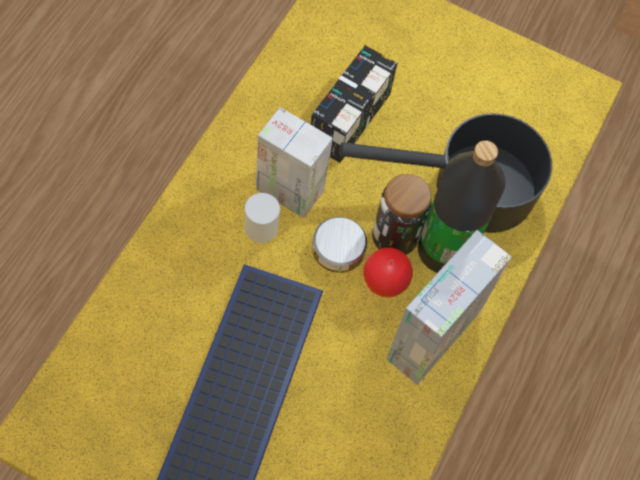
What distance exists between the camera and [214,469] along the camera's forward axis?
148.5 cm

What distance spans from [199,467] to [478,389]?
109.4 cm

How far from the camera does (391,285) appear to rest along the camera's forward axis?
5.193 feet

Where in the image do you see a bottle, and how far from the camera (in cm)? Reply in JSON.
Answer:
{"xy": [461, 204], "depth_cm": 145.5}

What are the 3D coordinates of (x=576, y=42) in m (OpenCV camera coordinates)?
(0.705, -0.543, 2.891)

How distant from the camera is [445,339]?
146.0 cm

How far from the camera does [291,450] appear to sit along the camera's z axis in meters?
1.52

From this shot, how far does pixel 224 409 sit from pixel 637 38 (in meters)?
1.89

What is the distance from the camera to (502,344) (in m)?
2.49

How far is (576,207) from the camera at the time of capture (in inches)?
104.95

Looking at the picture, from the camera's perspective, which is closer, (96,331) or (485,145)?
(485,145)

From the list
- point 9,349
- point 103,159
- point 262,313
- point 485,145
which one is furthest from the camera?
point 103,159

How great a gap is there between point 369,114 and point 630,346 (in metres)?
1.12

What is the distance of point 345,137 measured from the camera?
1.66m

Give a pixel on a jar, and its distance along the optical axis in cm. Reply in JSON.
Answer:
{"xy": [402, 213], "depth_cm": 153.7}

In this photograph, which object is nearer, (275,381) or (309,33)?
(275,381)

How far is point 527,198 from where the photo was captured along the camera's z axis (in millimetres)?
1726

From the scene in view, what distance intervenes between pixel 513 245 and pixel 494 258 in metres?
0.26

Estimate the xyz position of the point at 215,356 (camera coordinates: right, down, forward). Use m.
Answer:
(-0.155, 0.172, 1.557)
